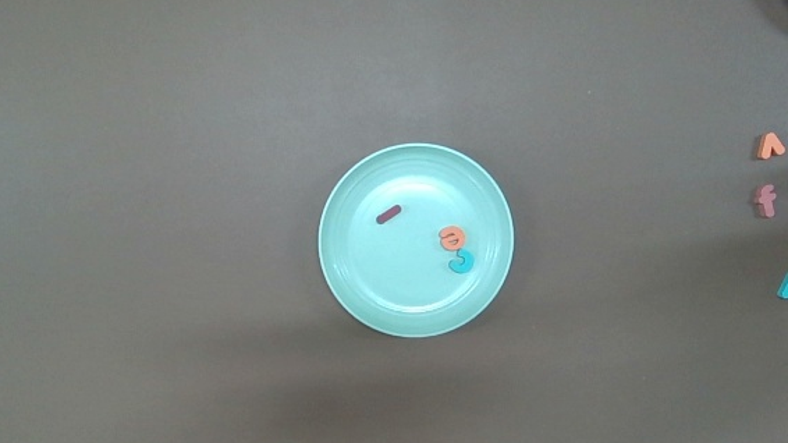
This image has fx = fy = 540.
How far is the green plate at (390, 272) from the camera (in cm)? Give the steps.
Actual size ~ 19.6 cm
Edge pixels: (319, 240), (513, 240)
Size in pixels = 513 - 319 = 194 px
Distance from the camera = focal length * actual size / size in pixels = 540 * 19.6 / 194 = 54.6 cm
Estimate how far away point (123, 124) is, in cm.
56.3
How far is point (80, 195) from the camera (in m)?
0.576
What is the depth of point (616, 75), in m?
0.541
